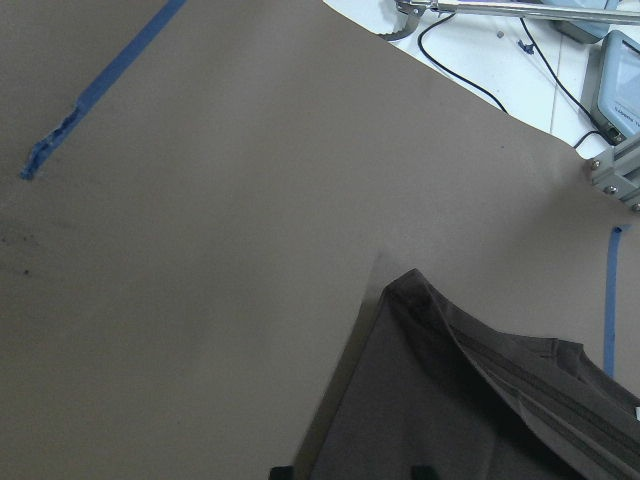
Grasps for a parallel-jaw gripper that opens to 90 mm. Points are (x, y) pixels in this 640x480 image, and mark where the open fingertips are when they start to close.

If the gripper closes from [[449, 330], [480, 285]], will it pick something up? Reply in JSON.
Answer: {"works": false, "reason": "misses"}

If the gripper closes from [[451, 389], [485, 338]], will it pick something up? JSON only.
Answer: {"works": true}

